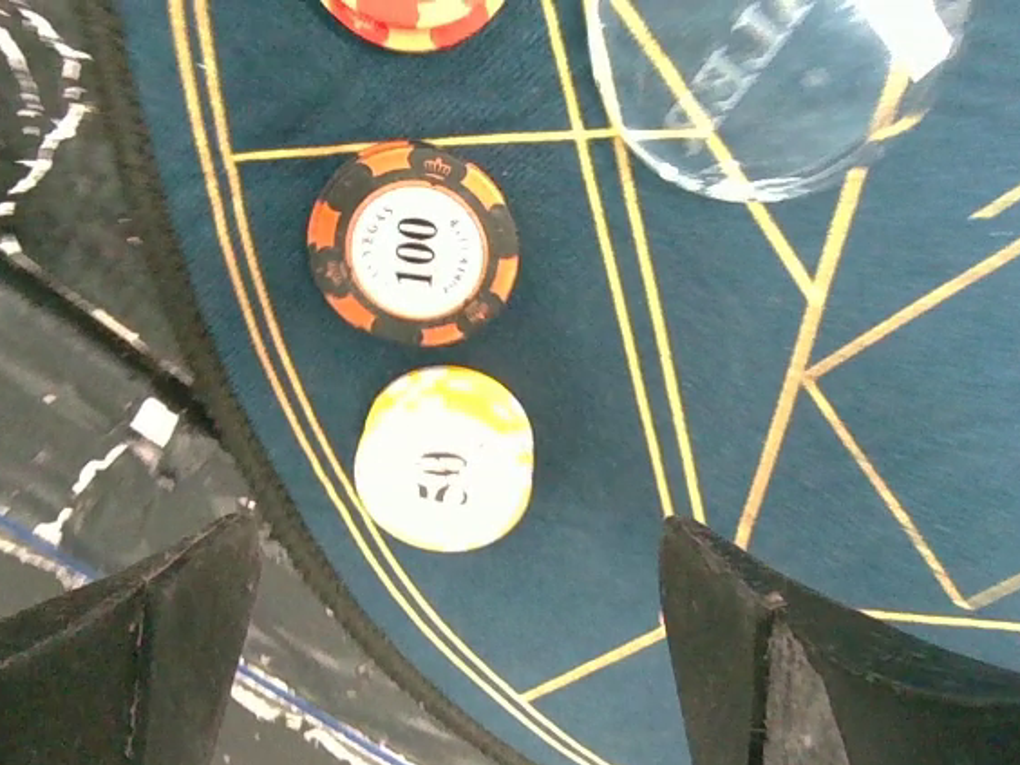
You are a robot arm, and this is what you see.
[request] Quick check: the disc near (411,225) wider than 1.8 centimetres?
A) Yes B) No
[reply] A)
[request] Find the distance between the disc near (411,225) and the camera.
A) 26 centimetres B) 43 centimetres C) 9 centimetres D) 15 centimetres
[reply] D)
